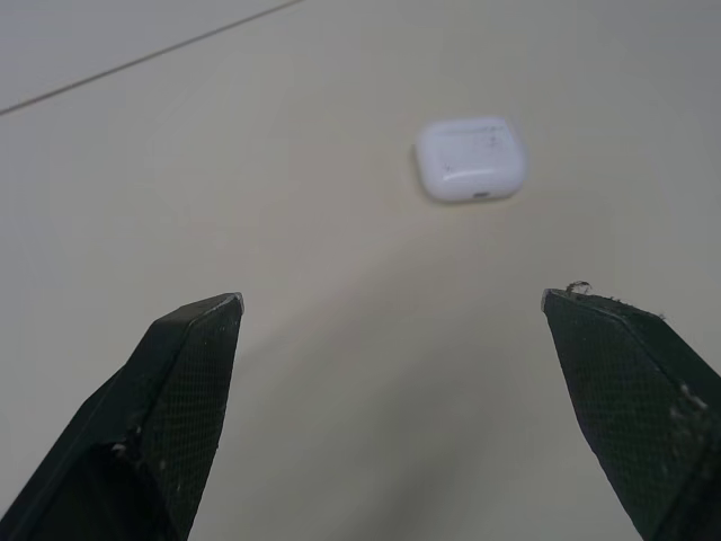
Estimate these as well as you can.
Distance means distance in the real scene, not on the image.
Question: What is the distance between the spot at x=47, y=476 and the spot at x=144, y=519, measured point to point?
Answer: Approximately 1.5 cm.

Question: Could you check if the earbud case seen at x=471, y=159 is closer to the camera than 9.8 cm? Answer yes or no.
Answer: No.

Question: Roughly how far is the earbud case seen at x=471, y=159 from the spot at x=643, y=386 in the actual scene?
Answer: Approximately 14.3 cm.

